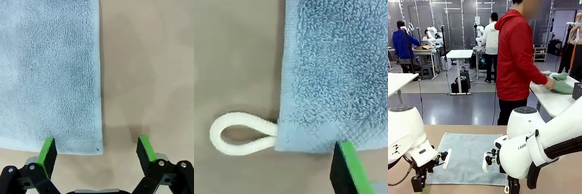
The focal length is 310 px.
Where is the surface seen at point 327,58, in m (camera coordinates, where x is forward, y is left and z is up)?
(0.134, -0.016, 0.017)

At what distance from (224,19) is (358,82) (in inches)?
2.64

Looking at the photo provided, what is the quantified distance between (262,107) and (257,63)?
0.82 inches

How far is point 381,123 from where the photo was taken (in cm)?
15.2

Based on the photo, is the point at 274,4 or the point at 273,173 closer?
the point at 274,4

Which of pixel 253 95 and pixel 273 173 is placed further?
pixel 273 173

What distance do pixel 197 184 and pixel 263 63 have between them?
7.5cm

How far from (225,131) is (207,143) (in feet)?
0.04

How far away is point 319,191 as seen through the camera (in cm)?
16.7

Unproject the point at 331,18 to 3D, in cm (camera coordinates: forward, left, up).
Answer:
(12.6, -1.8, 3.3)

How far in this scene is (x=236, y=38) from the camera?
12.5cm

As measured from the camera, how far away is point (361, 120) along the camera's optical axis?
15.0 centimetres

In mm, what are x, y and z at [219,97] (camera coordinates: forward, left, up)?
(135, 32, 0)

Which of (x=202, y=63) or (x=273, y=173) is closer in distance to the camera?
(x=202, y=63)

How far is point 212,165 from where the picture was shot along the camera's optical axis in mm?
150

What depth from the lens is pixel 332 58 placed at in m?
0.13

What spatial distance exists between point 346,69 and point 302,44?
0.02 meters

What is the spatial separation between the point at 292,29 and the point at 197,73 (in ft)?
0.15

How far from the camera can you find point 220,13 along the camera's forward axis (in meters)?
0.12

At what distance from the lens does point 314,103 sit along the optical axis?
0.467ft

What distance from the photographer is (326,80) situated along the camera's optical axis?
13.8 cm
